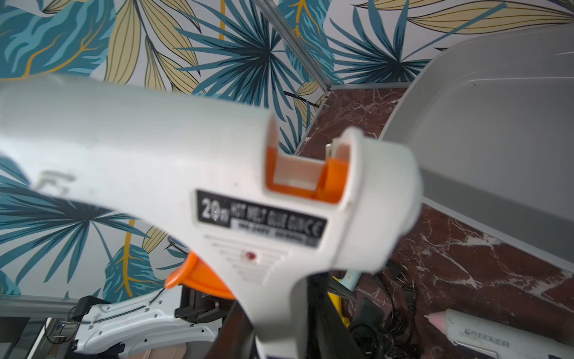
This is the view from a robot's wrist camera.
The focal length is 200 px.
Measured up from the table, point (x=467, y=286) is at 0mm.
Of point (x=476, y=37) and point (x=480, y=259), point (x=476, y=37) is higher.
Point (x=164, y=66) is 478mm above the table.
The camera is 493mm above the table.
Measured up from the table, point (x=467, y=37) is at 96mm.
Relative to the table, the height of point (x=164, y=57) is 487mm.
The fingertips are 412mm off the table.
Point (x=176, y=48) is 477mm above the table.
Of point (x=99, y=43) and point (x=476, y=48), point (x=476, y=48) is lower.
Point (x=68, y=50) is 635mm above the table.
